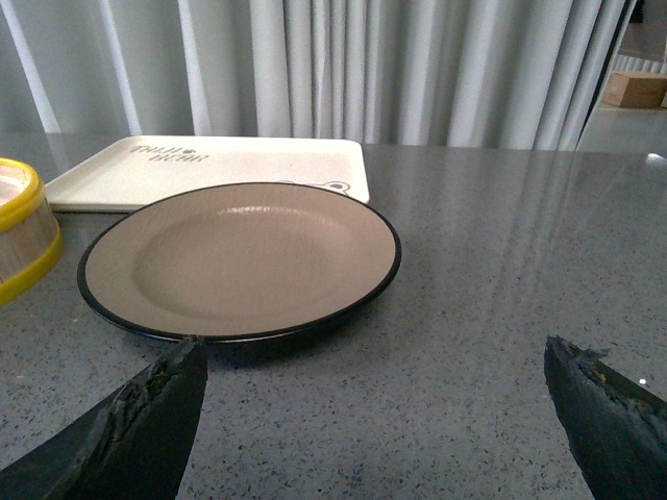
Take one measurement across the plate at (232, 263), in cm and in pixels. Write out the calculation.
Actual size ≈ 21.5 cm
Edges: (78, 274), (401, 250)
Size in the image = √((401 − 78)² + (274 − 250)²) = 324 px
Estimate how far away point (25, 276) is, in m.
0.330
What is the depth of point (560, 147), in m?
0.715
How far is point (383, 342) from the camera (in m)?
0.286
